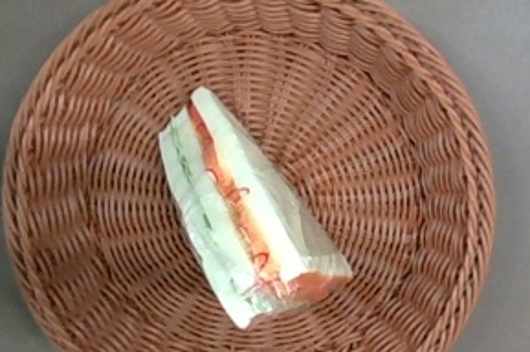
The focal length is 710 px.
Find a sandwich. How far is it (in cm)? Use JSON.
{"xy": [246, 208], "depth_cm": 37.6}
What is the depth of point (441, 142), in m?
0.424
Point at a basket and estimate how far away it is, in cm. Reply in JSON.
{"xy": [413, 285], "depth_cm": 45.9}
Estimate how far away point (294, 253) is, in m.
0.357
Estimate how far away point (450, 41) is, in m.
0.453
